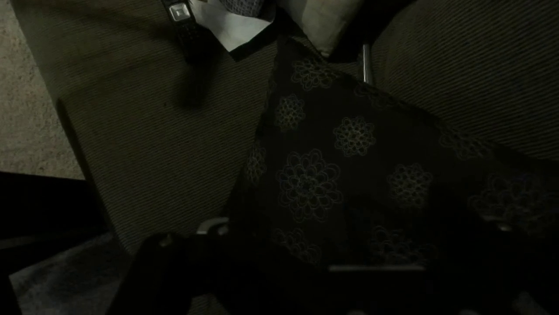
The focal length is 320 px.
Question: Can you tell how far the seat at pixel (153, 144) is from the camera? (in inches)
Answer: 23.7 in

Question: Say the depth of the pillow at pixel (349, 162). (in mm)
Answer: 411 mm

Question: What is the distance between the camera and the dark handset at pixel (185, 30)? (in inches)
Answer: 25.1 in

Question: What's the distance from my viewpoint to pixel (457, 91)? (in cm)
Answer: 44.5 cm

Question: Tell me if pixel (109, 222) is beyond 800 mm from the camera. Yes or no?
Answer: no

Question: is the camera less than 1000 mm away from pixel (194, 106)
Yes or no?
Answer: yes

